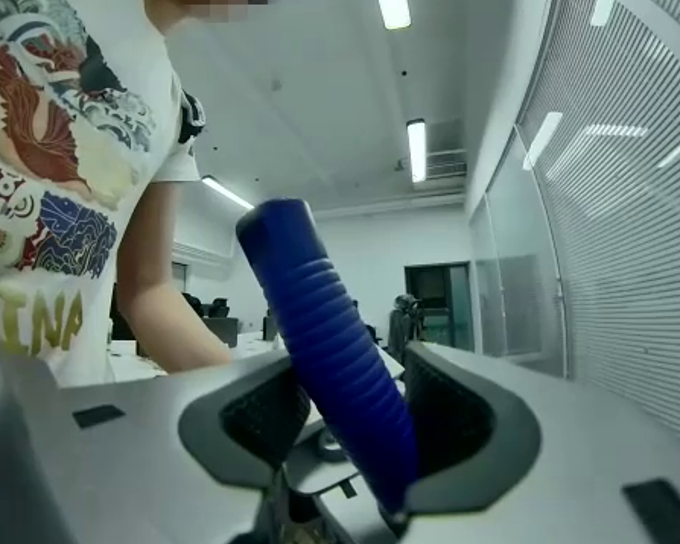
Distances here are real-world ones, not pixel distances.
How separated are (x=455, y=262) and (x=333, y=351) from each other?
463.5cm

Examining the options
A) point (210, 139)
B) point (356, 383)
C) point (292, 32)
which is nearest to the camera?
point (356, 383)

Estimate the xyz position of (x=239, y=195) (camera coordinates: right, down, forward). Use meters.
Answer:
(-2.326, -1.692, 4.806)

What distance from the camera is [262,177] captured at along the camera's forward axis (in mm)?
4180

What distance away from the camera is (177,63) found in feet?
5.725

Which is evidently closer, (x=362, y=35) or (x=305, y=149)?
(x=362, y=35)

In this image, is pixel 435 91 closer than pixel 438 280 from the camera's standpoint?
Yes

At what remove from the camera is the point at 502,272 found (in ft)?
7.616

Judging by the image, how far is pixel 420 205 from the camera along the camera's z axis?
4.348 meters

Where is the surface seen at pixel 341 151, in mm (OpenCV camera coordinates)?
(8, -2038, 3505)

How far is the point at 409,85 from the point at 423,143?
0.913 m

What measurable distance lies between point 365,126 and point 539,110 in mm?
2524

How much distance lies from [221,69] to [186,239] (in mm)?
3577

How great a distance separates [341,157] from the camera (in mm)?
3656

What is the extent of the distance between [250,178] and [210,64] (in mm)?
2438

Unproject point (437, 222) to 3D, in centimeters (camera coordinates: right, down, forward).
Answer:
(199.9, -97.5, 434.2)

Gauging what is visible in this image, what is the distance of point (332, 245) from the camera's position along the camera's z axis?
500.1cm

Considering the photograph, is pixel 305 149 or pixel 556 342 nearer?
pixel 556 342

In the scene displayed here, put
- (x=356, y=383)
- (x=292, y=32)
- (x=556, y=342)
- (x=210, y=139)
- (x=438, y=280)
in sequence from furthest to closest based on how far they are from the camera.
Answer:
(x=438, y=280) > (x=210, y=139) > (x=292, y=32) > (x=556, y=342) > (x=356, y=383)

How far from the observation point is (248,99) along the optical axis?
244.2 centimetres

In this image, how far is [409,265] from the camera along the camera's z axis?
4.409 metres

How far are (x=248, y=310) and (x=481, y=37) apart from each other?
20.531ft

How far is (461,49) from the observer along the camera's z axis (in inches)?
64.49
